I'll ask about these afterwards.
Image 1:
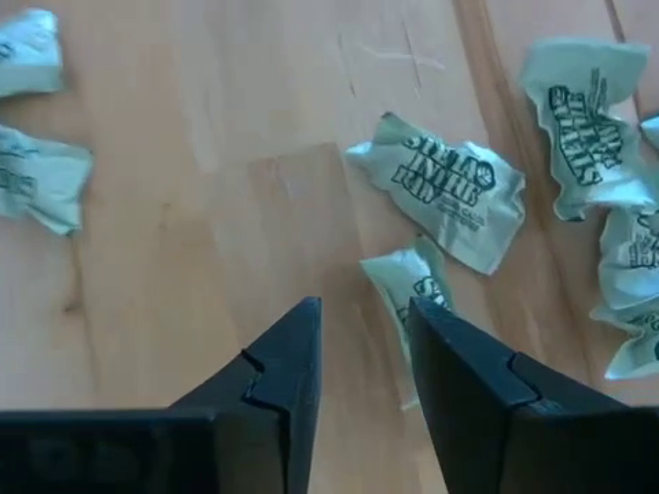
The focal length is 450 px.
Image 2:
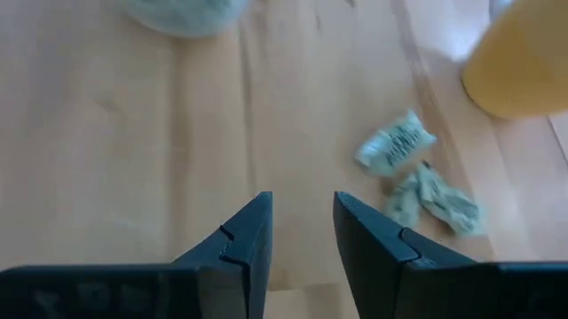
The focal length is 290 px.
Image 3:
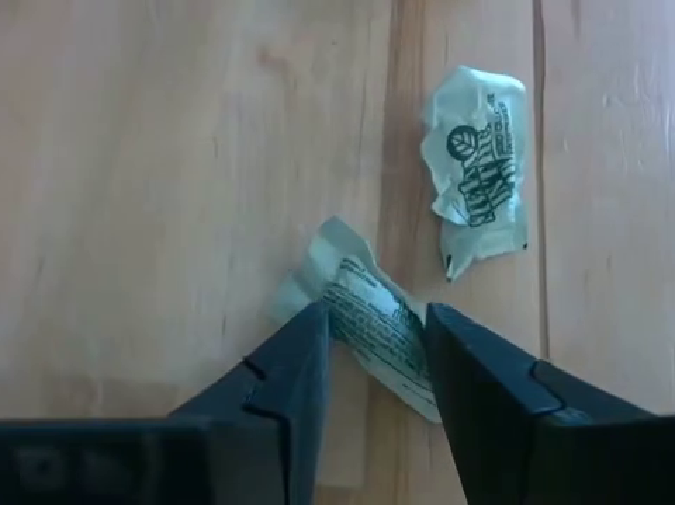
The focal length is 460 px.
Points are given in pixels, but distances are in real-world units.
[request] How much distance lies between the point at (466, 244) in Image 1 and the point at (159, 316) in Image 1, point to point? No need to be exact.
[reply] About 9 cm apart.
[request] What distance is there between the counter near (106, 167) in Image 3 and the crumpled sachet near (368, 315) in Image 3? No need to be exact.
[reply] Somewhere around 7 cm.
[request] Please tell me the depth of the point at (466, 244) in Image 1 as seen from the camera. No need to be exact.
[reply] That's 13 cm.
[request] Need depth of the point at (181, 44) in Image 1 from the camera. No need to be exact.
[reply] 14 cm, roughly.
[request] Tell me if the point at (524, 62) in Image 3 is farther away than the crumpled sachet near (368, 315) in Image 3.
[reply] yes
